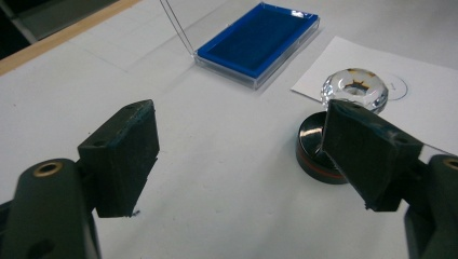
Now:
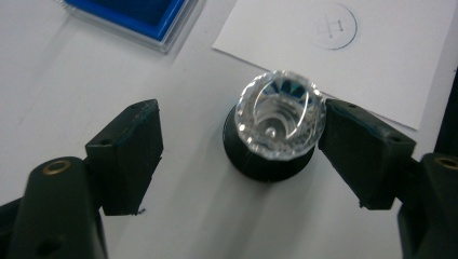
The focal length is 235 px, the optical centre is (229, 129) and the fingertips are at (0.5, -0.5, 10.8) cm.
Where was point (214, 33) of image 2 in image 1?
[292, 82]
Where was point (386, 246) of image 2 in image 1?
out of view
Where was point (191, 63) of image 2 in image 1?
[273, 97]
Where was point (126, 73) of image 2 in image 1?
[224, 98]
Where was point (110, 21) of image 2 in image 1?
[223, 65]
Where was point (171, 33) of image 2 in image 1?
[263, 77]
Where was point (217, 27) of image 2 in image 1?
[295, 79]
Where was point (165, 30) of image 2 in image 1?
[260, 73]
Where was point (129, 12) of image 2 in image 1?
[236, 62]
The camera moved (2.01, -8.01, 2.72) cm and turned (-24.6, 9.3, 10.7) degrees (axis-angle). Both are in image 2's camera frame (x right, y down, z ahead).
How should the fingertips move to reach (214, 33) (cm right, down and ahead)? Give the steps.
In image 1: (292, 82)
Lens distortion: small
With the camera's turn undone = (292, 82) rotated by (24.6, -9.3, -10.7) degrees = (239, -47)
Disparity in y = -47 - 33 = -80 px
Pixels from centre = -47 - 129 = -176 px
Depth = (focal length × move down - pixels from centre × move ahead) / disparity = (235 × (-8.01) - (-176) × 2.72) / (-80) = (-1882.35 - (-478.72)) / (-80) = -1403.63 / (-80) = 17.5 cm
Right of the camera = (x - centre x) × depth / focal length = (214 - 229) × 17.5 / 235 = -1.1 cm
Down from the camera = (y - centre y) × depth / focal length = (33 - 129) × 17.5 / 235 = -7.1 cm
Offset = (right, down, depth) - fingertips = (-1.1, -7.1, 17.5) - (0.5, -0.5, 10.8) = (-1.6, -6.6, 6.7) cm
Is that point where the fingertips would close? no
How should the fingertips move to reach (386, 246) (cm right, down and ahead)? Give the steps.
In image 1: out of view, so can't triangulate
Estimated depth ≈ 13.8 cm
Right of the camera = (x - centre x) × depth / focal length = (386 - 229) × 13.8 / 235 = 9.2 cm
Down from the camera = (y - centre y) × depth / focal length = (246 - 129) × 13.8 / 235 = 6.9 cm
Offset = (right, down, depth) - fingertips = (9.2, 6.9, 13.8) - (0.5, -0.5, 10.8) = (8.7, 7.4, 3.0) cm
Is that point where the fingertips would close? no
